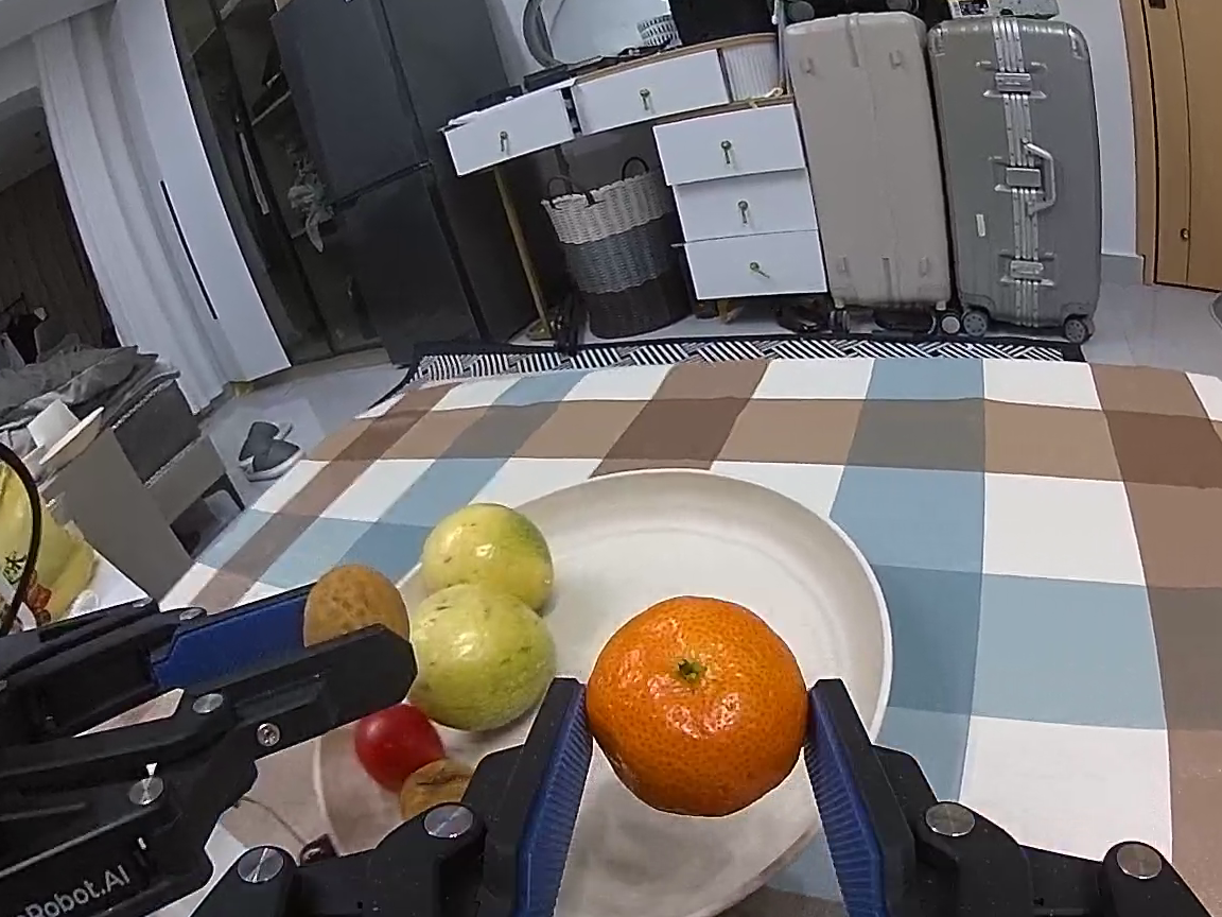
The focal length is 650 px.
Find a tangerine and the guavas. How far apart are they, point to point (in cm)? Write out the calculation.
Tangerine: pixel (698, 708), depth ≈ 12.1 cm
Guavas: pixel (483, 671), depth ≈ 22.8 cm
Offset in the image plane ≈ 8.1 cm
Depth offset = 22.8 - 12.1 = 10.7 cm
Straight-line distance = sqrt(offset in the image plane^2 + depth offset^2) = sqrt(8.1^2 + 10.7^2) = 13.4 cm
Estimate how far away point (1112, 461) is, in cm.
30.7
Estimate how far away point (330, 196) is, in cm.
207.2
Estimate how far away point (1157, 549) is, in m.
0.252
